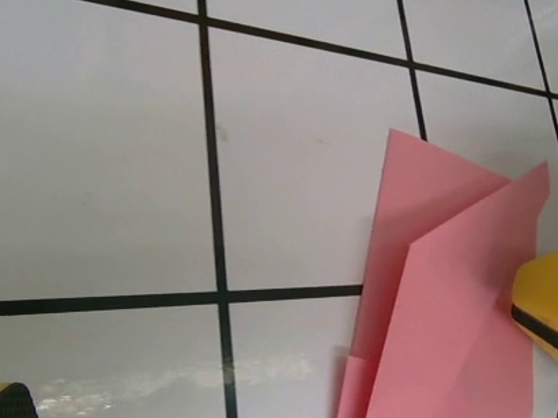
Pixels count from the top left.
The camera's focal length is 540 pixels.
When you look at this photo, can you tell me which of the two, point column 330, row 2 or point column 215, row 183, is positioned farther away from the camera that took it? point column 330, row 2
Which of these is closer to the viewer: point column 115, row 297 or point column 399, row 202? point column 115, row 297
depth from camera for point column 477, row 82 263 mm
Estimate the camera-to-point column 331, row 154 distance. 208 mm
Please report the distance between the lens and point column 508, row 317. 230 mm
